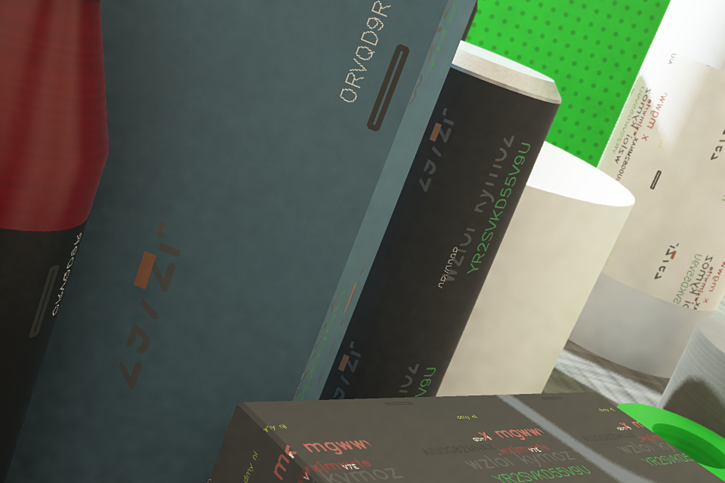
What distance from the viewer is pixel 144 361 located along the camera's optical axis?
23.8 centimetres

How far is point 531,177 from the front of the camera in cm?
51.1

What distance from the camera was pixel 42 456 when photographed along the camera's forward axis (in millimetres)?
247

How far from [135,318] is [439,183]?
0.315 ft

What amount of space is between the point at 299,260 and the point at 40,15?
0.072 metres

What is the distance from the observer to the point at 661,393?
0.535m

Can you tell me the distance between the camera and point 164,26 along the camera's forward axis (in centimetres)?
22.2

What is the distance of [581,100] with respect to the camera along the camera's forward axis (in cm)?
276.7

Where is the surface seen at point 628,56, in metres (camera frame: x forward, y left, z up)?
(2.741, -0.677, 0.470)

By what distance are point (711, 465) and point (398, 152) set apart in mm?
255

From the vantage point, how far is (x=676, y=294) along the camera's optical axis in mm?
545

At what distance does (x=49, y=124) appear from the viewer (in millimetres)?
192

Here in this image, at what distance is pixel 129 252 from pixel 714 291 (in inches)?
15.60

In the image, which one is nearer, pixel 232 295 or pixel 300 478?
pixel 300 478

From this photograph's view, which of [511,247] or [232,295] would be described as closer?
[232,295]

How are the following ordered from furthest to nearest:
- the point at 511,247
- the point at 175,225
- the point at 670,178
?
the point at 670,178
the point at 511,247
the point at 175,225

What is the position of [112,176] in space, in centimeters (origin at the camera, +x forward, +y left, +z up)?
(23.0, 5.4, 1.4)

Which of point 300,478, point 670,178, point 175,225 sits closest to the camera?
point 300,478

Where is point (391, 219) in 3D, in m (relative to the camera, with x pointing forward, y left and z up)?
(0.296, -0.008, 0.006)

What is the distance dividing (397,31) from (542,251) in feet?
0.613

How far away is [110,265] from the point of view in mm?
235

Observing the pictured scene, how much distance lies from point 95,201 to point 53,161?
0.039 meters
